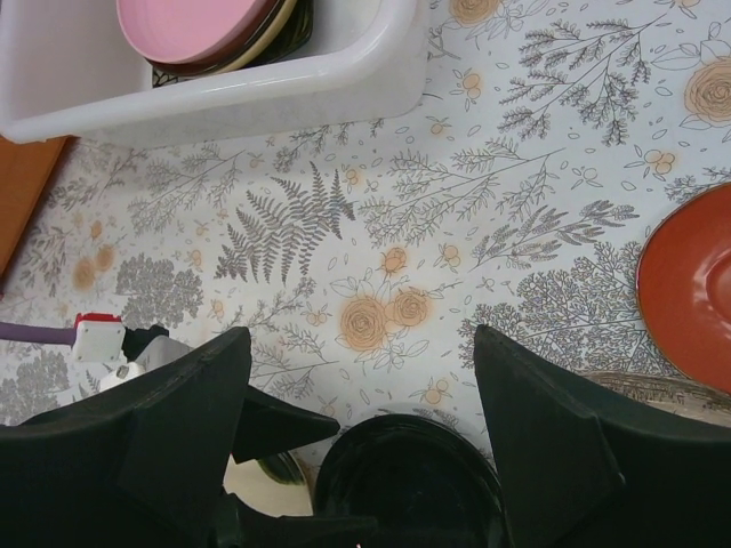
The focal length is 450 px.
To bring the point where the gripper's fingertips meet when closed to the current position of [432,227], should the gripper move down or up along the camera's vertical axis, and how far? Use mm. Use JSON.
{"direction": "up", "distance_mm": 58}

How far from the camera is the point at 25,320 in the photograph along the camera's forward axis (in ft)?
1.842

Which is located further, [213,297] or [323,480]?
[213,297]

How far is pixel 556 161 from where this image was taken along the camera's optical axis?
30.5 cm

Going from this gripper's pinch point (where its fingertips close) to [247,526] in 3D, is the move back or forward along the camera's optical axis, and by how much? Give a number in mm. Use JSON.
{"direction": "forward", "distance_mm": 52}

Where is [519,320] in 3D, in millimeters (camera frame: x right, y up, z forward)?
(105, -28, 306)

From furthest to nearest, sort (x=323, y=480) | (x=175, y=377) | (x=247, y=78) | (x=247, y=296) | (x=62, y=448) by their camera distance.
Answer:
(x=247, y=296)
(x=323, y=480)
(x=247, y=78)
(x=175, y=377)
(x=62, y=448)

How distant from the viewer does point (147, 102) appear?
305mm

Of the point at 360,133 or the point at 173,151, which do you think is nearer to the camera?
the point at 360,133

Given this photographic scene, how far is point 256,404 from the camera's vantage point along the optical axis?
291 mm

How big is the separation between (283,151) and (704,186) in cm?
31.7

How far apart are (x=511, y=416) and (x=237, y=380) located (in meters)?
0.078

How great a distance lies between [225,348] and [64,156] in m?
0.576

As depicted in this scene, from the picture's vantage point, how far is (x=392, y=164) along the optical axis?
1.176 ft

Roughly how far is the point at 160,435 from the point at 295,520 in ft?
0.593

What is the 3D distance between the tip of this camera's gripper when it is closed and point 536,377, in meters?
0.064

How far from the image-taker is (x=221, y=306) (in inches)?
16.64

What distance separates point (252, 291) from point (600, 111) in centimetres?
30.7

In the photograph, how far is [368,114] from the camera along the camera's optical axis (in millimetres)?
354

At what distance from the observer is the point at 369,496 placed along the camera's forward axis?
0.336m

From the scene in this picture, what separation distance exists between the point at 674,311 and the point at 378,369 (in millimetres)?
198

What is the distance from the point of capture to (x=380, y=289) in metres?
0.353

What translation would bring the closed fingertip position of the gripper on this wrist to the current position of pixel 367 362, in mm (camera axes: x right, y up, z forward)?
(2, -46, 203)

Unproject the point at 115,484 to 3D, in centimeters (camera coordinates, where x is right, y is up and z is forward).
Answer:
(-4.0, -3.3, 7.0)

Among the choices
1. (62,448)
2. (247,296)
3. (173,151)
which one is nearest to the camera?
(62,448)

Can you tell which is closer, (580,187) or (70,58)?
(580,187)

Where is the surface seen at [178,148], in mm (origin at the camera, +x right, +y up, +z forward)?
(-196, 136, 468)
